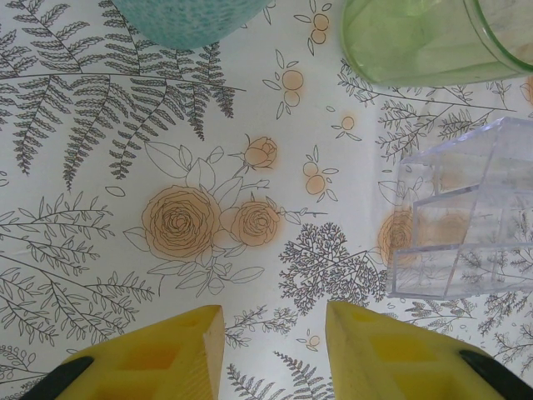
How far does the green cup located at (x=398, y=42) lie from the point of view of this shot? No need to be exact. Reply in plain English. From the viewpoint of this photo, the green cup located at (x=398, y=42) is 142 mm away.
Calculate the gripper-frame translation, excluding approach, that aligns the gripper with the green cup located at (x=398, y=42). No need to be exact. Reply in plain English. Before approaching the green cup located at (x=398, y=42), the arm must first move 55 mm right and 73 mm up.
